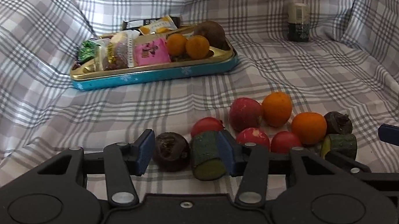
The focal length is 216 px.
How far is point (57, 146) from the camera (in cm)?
23.2
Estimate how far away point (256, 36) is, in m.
0.50
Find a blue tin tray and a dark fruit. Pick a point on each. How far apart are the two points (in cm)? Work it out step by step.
Blue tin tray: at (157, 75), depth ~ 34.2 cm
Dark fruit: at (170, 151), depth ~ 20.2 cm
Difference across the image ~ 8.7 cm
Depth difference = 34.2 - 20.2 = 14.0 cm
Distance = sqrt(difference across the image**2 + depth difference**2) = sqrt(8.7**2 + 14.0**2) = 16.5 cm
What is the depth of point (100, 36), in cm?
48.5
